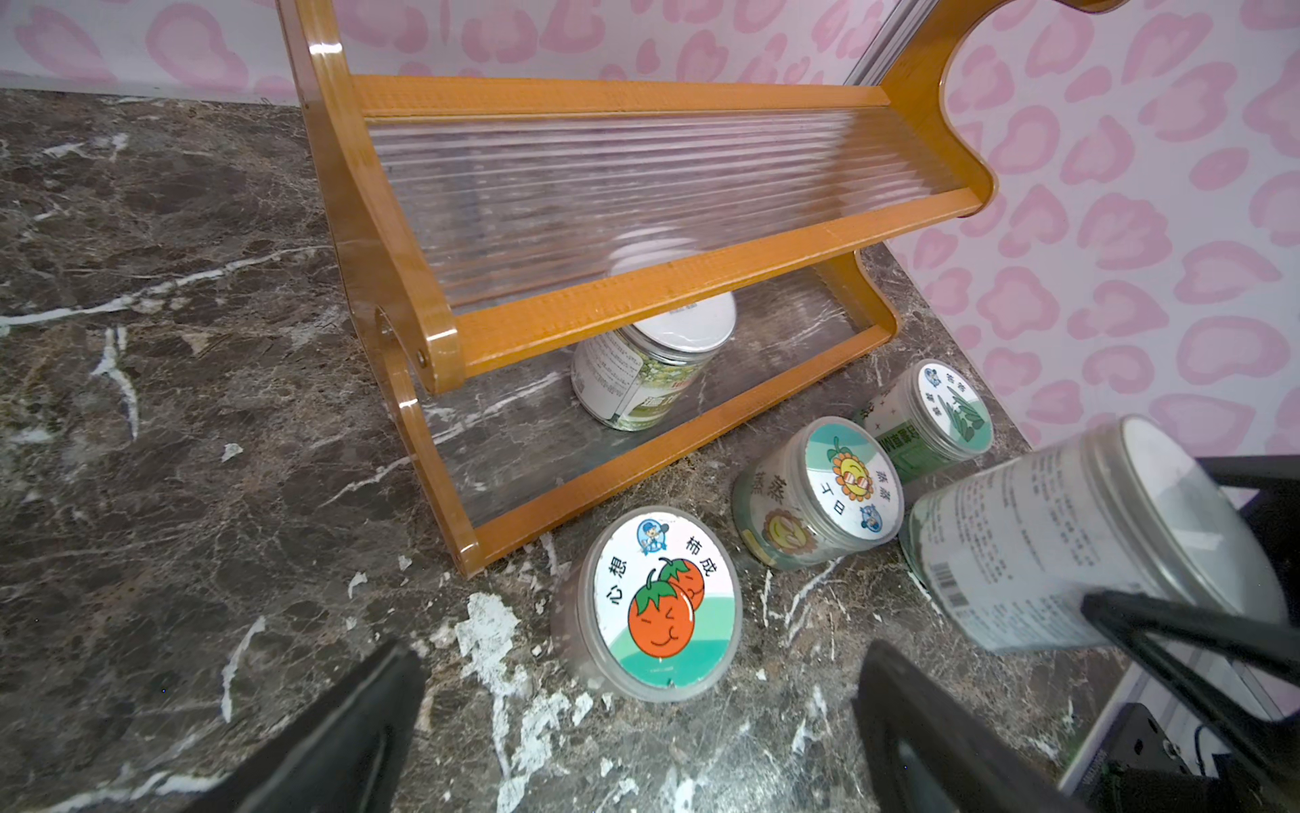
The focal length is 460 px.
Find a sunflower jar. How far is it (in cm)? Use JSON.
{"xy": [819, 498], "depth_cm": 28.2}
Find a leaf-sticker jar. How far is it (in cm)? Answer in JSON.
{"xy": [927, 421], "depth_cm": 36.2}
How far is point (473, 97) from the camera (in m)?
0.22
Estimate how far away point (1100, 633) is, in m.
0.18
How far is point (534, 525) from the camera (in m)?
0.28
